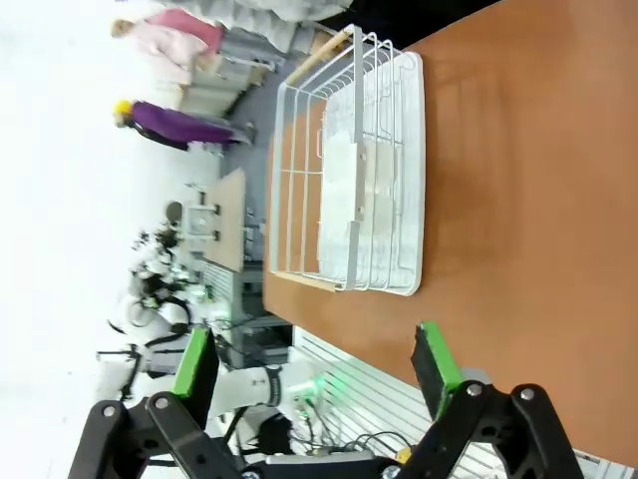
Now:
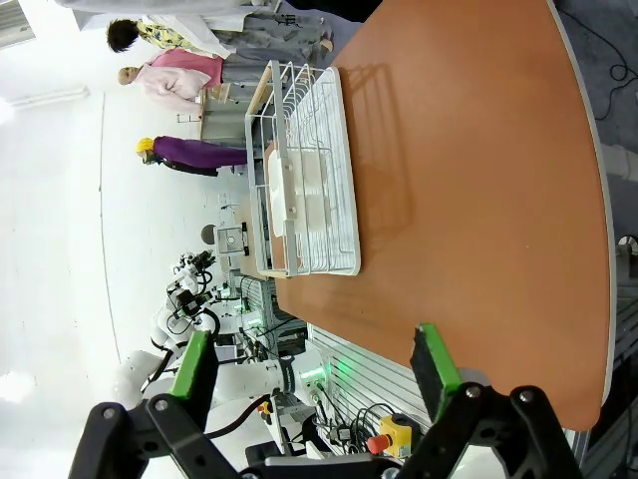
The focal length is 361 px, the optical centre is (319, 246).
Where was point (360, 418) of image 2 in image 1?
[358, 443]
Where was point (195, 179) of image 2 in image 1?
[163, 150]
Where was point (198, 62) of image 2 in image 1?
[198, 27]
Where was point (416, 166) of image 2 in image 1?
[529, 188]
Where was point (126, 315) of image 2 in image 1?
[75, 284]
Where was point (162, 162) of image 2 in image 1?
[134, 127]
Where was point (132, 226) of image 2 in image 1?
[93, 190]
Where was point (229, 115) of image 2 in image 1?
[213, 90]
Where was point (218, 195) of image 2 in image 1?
[185, 171]
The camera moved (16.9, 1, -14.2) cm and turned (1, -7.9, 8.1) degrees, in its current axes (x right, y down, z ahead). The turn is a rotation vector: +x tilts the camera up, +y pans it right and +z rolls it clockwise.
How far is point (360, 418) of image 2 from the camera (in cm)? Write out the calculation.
In image 1: (358, 443)
Lens distortion: too large to triangulate
Estimated depth ≈ 94.6 cm
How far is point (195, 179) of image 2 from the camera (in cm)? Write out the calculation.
In image 1: (163, 150)
Lens distortion: too large to triangulate
Estimated depth ≈ 489.1 cm
